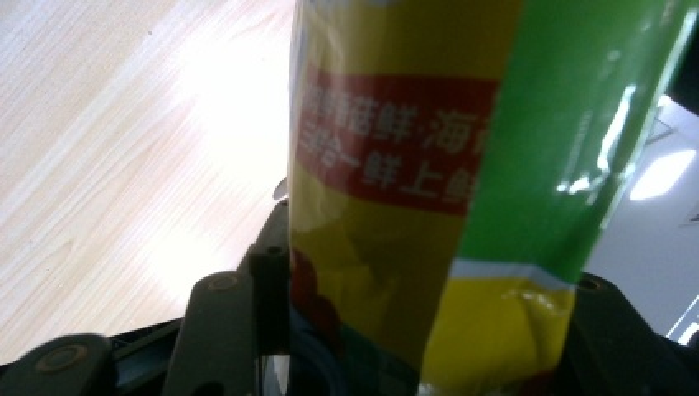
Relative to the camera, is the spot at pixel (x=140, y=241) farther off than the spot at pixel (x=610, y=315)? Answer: Yes
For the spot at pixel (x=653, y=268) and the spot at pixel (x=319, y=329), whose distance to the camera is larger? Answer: The spot at pixel (x=653, y=268)
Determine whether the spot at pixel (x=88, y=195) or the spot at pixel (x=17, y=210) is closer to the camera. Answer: The spot at pixel (x=17, y=210)
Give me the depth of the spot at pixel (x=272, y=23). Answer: 30.1 cm
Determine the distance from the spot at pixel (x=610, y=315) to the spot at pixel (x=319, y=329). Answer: 5.3 cm
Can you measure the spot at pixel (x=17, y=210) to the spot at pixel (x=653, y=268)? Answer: 160.6 cm
